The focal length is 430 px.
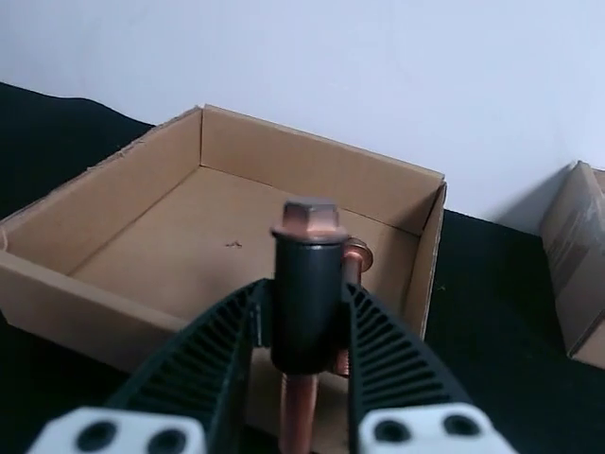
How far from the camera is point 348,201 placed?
0.840 ft

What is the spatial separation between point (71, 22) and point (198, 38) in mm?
97

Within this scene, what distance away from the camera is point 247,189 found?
0.26 m

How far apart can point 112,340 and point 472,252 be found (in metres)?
0.20

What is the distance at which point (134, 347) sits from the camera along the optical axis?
0.485 feet

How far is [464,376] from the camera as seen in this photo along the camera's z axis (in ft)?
0.60

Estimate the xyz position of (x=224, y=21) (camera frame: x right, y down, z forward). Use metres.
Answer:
(-0.054, -0.126, 0.262)

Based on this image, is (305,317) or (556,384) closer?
(305,317)

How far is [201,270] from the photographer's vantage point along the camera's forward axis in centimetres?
20.5

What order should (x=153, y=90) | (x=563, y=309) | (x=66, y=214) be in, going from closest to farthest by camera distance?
1. (x=66, y=214)
2. (x=563, y=309)
3. (x=153, y=90)

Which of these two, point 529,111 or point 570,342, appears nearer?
point 570,342

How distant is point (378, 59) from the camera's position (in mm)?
248

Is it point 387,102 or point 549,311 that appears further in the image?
point 387,102

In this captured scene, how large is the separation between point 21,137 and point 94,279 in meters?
0.15

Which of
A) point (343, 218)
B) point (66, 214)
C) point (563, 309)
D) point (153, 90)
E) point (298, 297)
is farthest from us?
point (153, 90)

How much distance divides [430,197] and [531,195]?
78 millimetres

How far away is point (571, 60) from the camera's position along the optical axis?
221 mm

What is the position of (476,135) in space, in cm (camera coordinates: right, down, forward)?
(9.8, -5.5, 25.6)

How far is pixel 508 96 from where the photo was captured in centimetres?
24.0

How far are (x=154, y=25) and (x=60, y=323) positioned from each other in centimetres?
20.4

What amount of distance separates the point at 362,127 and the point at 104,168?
154 millimetres

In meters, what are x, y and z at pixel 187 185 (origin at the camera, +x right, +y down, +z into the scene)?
(-0.076, -0.025, 0.256)

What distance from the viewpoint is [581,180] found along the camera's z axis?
9.26 inches
